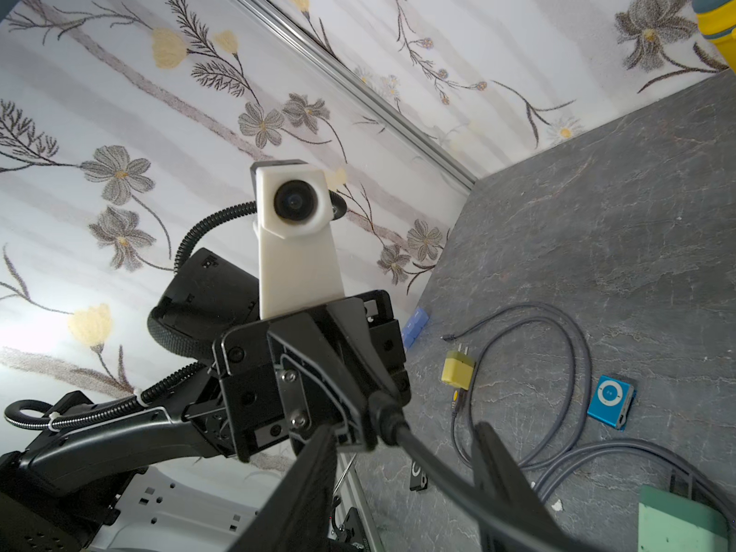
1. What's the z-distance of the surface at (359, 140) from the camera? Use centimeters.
It's about 79.6 cm away.
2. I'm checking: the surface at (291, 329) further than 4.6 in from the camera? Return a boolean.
true
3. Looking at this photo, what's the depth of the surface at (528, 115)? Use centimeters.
About 58.5 cm.
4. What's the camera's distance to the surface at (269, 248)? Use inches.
6.5 in from the camera.
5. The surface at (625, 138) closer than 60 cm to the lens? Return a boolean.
true
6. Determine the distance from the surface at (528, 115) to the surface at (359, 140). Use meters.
Looks like 0.401 m.
